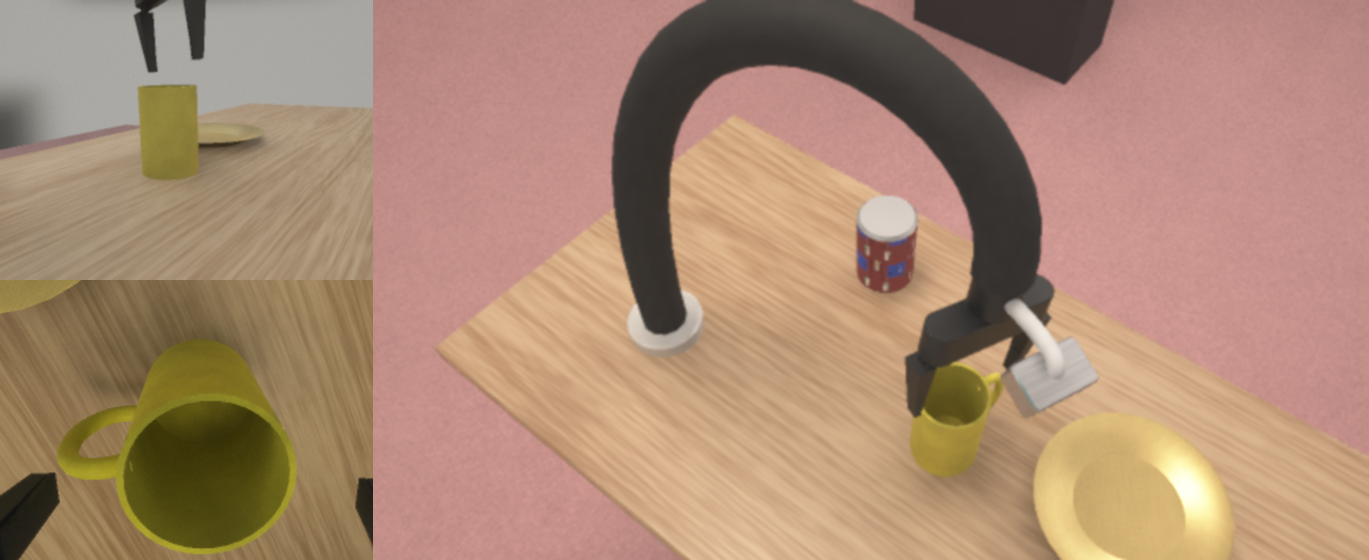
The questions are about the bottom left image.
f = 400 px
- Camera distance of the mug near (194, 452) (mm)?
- Roughly 268 millimetres
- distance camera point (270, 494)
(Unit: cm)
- Roughly 18.9 centimetres
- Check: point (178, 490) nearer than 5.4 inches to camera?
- No
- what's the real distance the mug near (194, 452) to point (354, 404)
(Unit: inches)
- Roughly 4.8 inches
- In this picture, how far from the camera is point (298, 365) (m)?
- Roughly 0.267 metres
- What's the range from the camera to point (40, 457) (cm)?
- Roughly 29.3 centimetres
